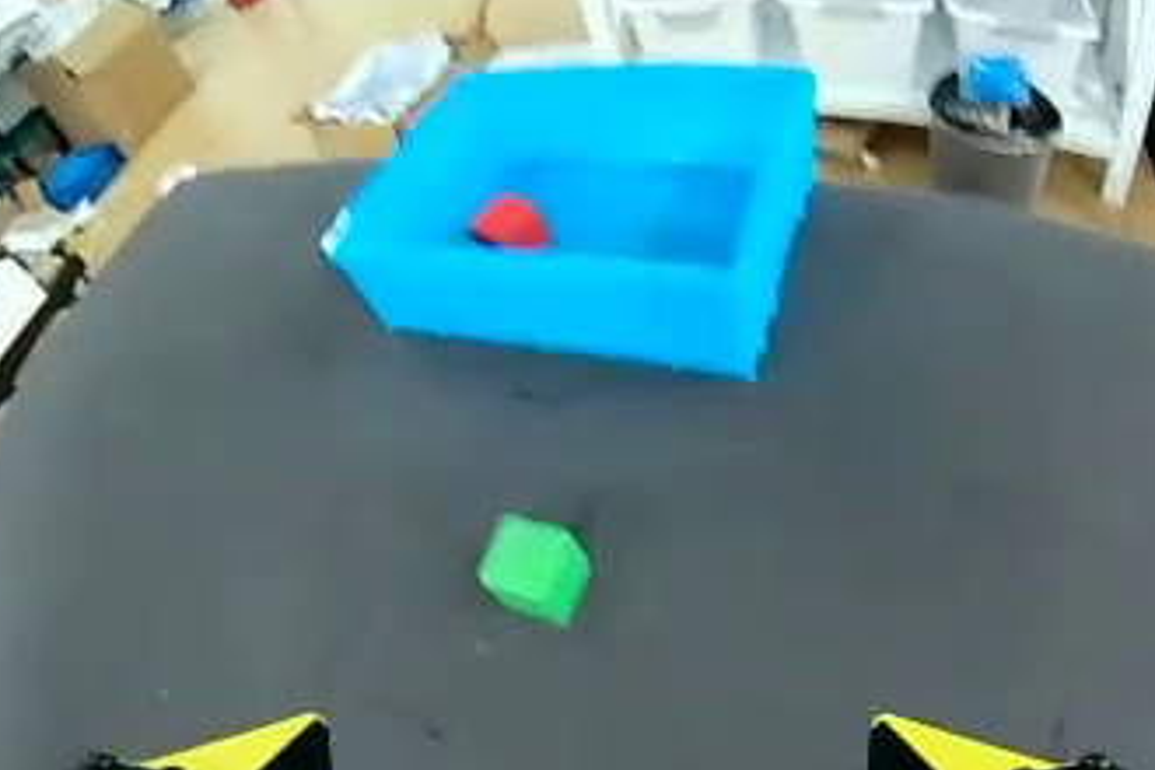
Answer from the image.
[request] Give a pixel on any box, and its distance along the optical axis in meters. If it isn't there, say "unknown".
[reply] (x=726, y=306), 0.294 meters
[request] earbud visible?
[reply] nope
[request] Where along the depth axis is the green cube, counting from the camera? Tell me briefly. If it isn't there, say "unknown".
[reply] Looks like 0.281 meters.
